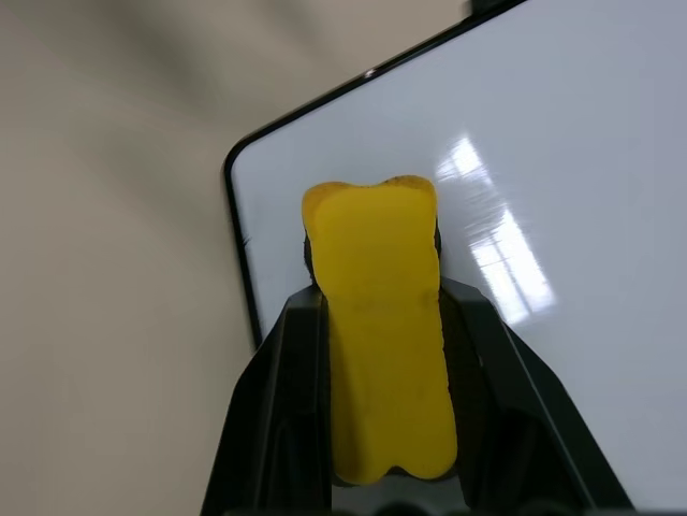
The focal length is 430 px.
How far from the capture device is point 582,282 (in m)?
0.10

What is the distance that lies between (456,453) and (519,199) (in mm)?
71

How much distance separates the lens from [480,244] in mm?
116

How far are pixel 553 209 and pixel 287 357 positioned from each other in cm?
8.3

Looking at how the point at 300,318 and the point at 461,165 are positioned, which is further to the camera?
the point at 461,165

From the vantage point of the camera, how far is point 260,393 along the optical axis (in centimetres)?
6.8

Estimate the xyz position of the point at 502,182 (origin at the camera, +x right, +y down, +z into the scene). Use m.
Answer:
(0.047, -0.021, 0.120)

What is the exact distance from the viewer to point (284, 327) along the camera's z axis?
0.265 feet

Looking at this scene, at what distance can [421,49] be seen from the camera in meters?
0.14

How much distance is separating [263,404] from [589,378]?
76mm

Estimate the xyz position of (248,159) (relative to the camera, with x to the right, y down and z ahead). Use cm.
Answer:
(-3.2, -3.5, 15.3)

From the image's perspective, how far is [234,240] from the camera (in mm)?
147

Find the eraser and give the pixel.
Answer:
[380, 323]

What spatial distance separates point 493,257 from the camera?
0.11 m

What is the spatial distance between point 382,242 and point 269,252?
53mm

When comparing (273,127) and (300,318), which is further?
(273,127)

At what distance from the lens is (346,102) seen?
147 millimetres

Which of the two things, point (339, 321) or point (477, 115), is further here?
point (477, 115)
